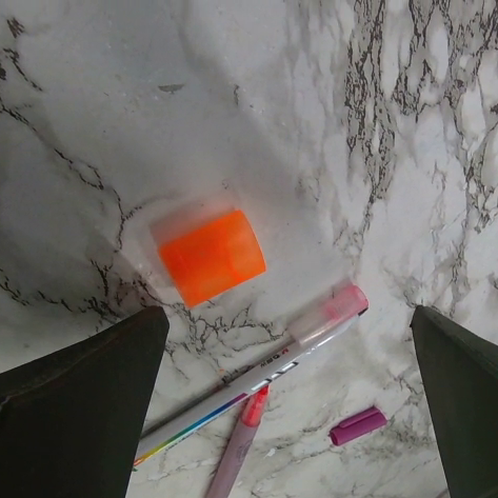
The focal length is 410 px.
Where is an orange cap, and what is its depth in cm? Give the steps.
Pixel: (210, 260)
Opposite edges: (173, 278), (255, 237)
Apparent size = sqrt((255 - 173)**2 + (278 - 237)**2) = 92 px
Real size ~ 3.1 cm
Depth = focal length * real size / apparent size = 410 * 3.1 / 92 = 13.8 cm
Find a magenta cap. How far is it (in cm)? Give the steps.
Pixel: (369, 420)
Opposite edges: (330, 438), (383, 413)
Apparent size = sqrt((383 - 330)**2 + (438 - 413)**2) = 59 px
Real size ~ 4.1 cm
Depth = focal length * real size / apparent size = 410 * 4.1 / 59 = 28.5 cm
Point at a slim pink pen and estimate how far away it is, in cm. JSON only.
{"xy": [233, 458], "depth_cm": 21.8}
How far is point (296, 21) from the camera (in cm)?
12.2
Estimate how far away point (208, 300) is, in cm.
16.3
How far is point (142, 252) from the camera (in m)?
0.137
